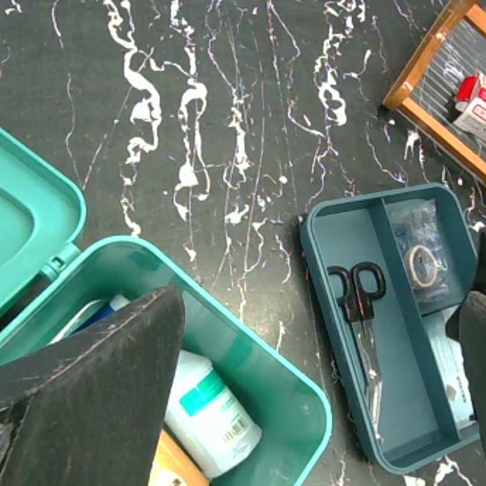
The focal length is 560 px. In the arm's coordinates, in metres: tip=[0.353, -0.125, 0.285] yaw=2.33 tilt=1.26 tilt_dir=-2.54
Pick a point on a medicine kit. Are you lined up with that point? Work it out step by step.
Medicine kit: pixel (389, 253)
Going straight down, the gripper lands at: (149, 382)
Offset right in the image ~ 0.186 m
Offset up in the image ~ 0.115 m
Image right, in the arm's axes = (cos(yaw), sin(yaw)) = (cos(2.33), sin(2.33)) = (-0.688, 0.725)
Image up, in the arm's axes = (-sin(yaw), cos(yaw)) = (-0.725, -0.688)
Move = offset right * image right + offset up * image up = 0.186 * (-0.688, 0.725) + 0.115 * (-0.725, -0.688) = (-0.211, 0.056) m
Target = tip + move = (0.353, -0.125) + (-0.211, 0.056) = (0.142, -0.069) m
Length of the move = sqrt((-0.211)**2 + 0.056**2) = 0.218 m
Lined up (within 0.02 m)? 0.218 >= 0.02, so no
